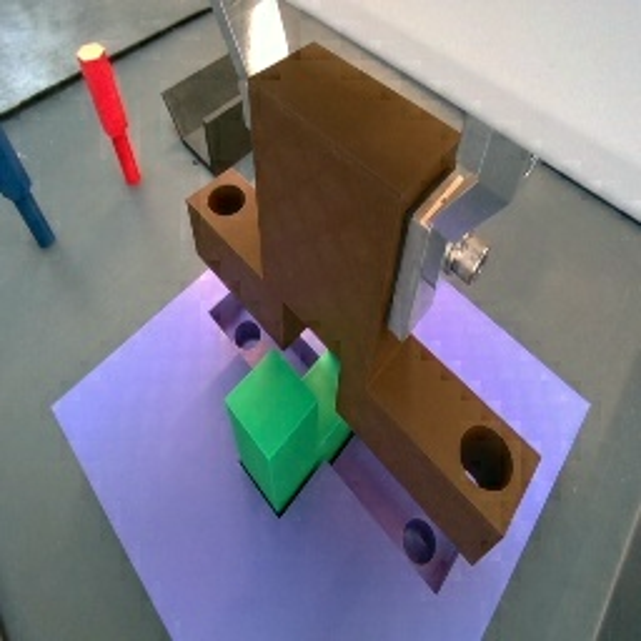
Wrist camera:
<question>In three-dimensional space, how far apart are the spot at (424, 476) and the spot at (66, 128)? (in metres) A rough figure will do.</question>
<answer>Roughly 0.48 m in a straight line.</answer>
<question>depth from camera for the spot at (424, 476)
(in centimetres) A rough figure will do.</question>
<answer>It's 15 cm away.</answer>
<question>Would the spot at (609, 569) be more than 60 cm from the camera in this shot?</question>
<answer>No</answer>
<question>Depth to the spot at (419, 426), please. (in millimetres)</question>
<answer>Depth: 152 mm.</answer>
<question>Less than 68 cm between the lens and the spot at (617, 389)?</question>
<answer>Yes</answer>
